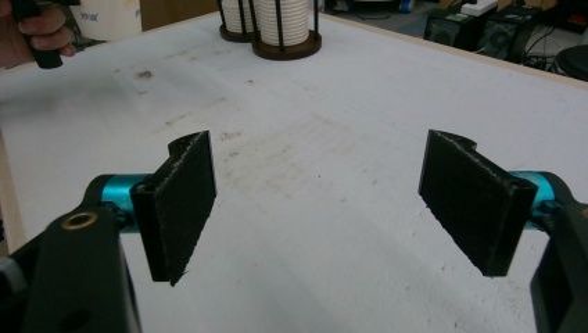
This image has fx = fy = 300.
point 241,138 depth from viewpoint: 29.5 centimetres
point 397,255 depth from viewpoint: 19.2 centimetres
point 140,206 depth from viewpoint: 7.0 centimetres
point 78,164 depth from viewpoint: 27.9 centimetres
